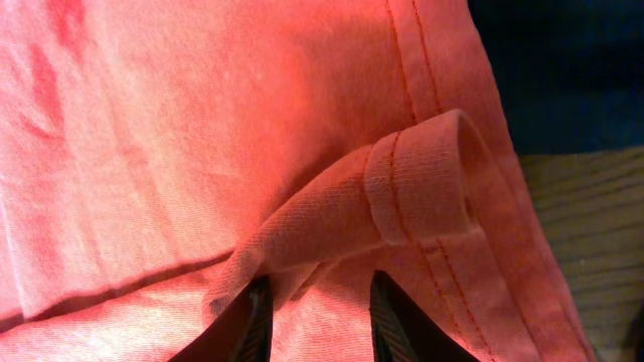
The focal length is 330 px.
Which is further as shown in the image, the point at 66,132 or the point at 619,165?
the point at 66,132

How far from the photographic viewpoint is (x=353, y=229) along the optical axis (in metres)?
0.09

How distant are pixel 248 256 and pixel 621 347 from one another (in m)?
0.11

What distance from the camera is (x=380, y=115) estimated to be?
3.93 inches

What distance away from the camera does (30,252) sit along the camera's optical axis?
0.494ft

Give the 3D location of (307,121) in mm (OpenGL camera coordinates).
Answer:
(-4, 19, -108)

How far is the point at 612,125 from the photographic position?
0.08 meters

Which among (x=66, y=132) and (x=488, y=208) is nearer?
(x=488, y=208)

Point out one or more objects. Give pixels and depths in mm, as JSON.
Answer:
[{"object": "stitched hem", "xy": [384, 191], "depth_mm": 86}, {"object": "navy cloth", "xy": [564, 69], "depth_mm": 85}]

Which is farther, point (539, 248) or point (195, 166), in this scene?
point (195, 166)

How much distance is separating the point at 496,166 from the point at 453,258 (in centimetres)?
2.9

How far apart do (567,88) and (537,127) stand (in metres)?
0.01

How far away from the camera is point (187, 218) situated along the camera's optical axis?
126mm

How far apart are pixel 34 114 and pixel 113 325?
0.317 feet

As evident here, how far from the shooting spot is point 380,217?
0.291ft

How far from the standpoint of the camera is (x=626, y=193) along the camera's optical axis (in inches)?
3.38

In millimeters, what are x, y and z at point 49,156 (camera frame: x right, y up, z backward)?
(-117, 10, -140)

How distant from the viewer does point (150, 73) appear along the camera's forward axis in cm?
12.1
